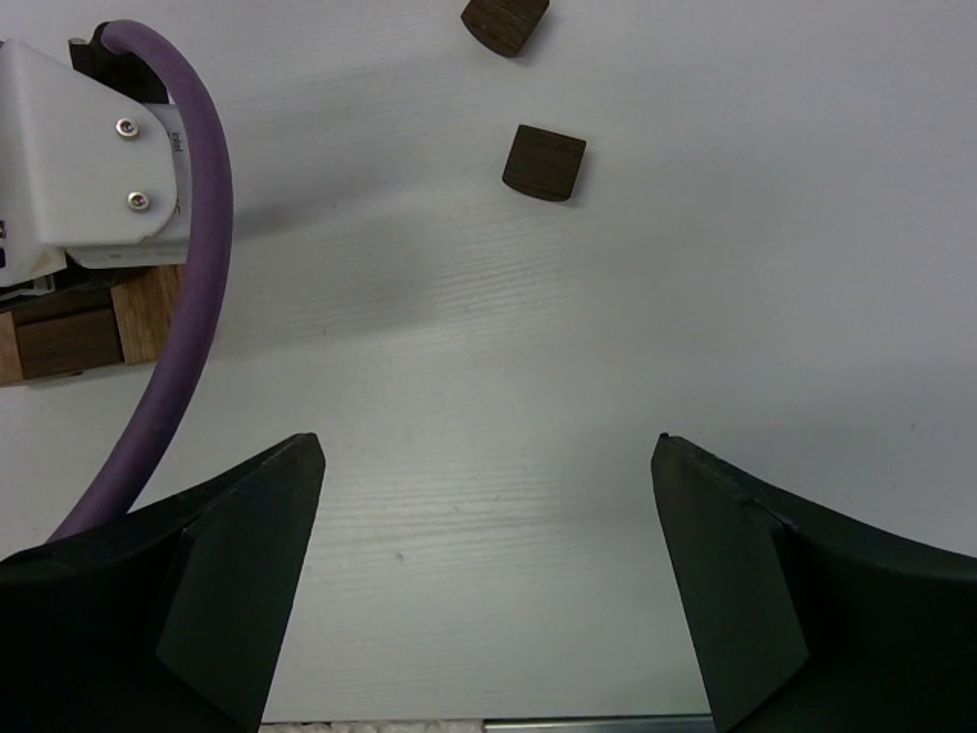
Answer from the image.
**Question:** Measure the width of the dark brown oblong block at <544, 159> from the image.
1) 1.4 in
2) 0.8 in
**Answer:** 1

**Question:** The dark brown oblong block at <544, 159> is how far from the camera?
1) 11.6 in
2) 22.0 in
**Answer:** 1

